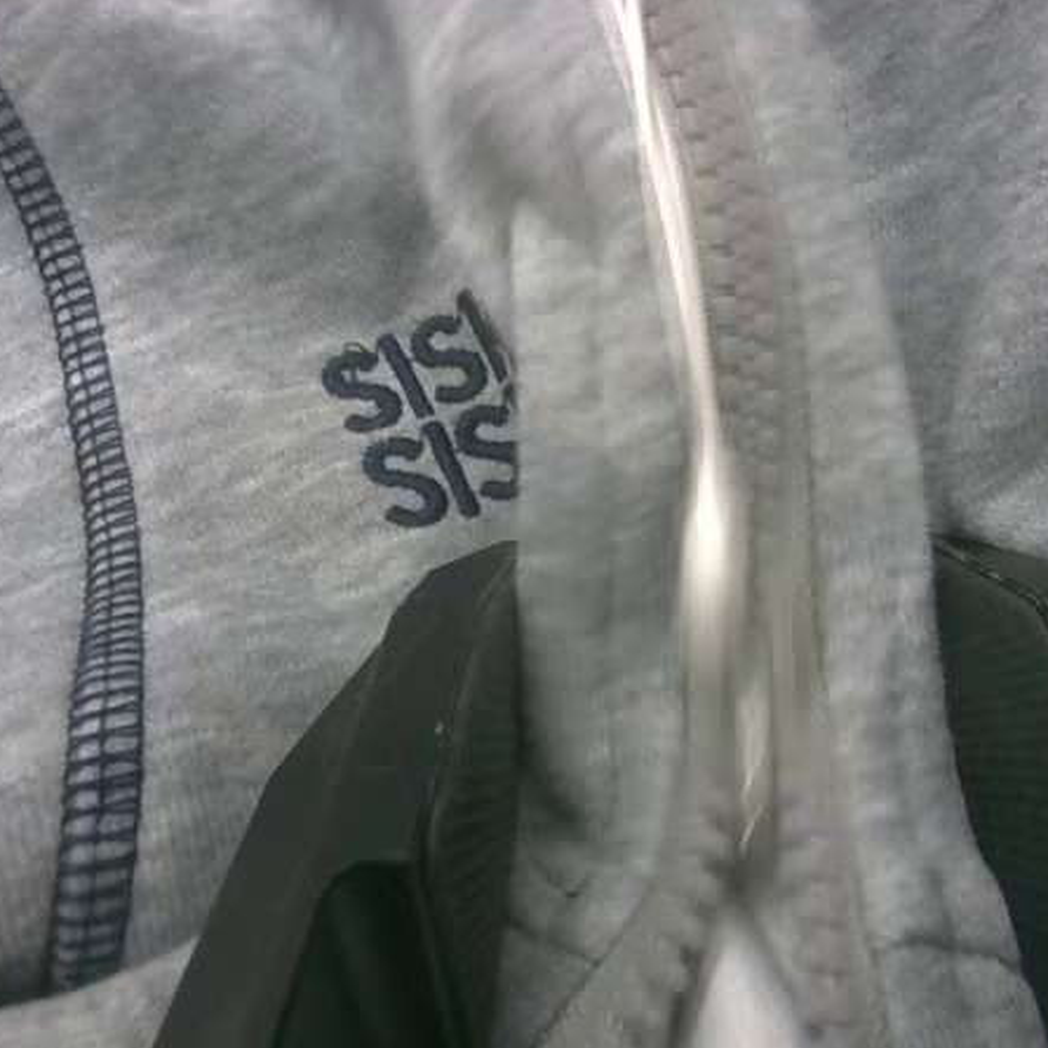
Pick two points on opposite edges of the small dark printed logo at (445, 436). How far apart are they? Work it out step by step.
Real size ≈ 2.2 cm
Edge pixels: (400, 339), (481, 511)
Size in pixels = √((481 - 400)² + (511 - 339)²) = 190 px
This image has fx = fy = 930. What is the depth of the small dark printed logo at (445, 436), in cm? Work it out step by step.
Depth = focal length · real size / size in pixels = 930 · 2.2 / 190 = 10.8 cm
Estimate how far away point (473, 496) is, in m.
0.102
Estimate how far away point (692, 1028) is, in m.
0.075
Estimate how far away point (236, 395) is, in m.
0.102
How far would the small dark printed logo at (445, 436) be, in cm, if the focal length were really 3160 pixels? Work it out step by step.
Depth = focal length · real size / size in pixels = 3160 · 2.2 / 190 = 36.6 cm
